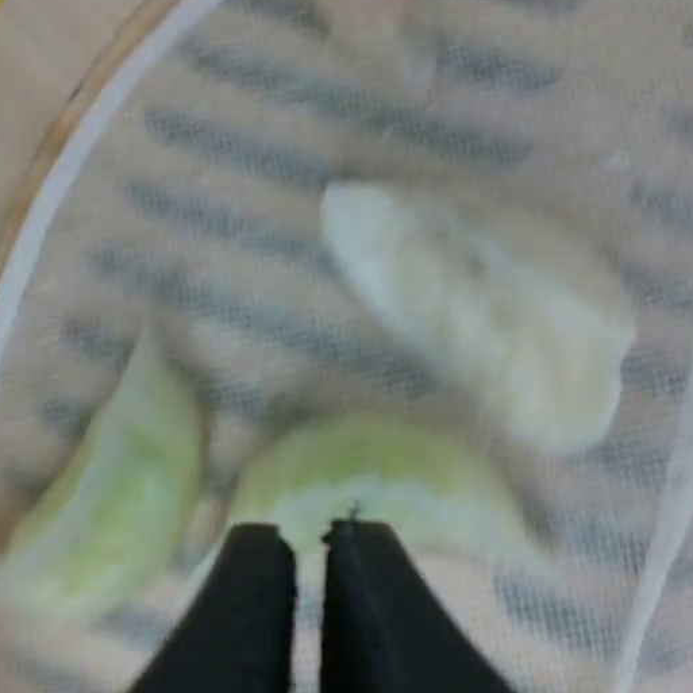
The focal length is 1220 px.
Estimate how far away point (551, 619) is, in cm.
19.8
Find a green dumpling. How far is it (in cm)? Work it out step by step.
Location: (382, 482)
Opposite edges: (237, 484), (511, 493)
Size in the image = √((511 − 237)² + (493 − 484)²) = 274 px
Physical size ≈ 4.6 cm
Distance = focal length × physical size ÷ size in the image = 1220 × 4.6 ÷ 274 = 20.5 cm
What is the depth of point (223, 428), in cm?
21.0
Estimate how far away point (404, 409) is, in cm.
20.7
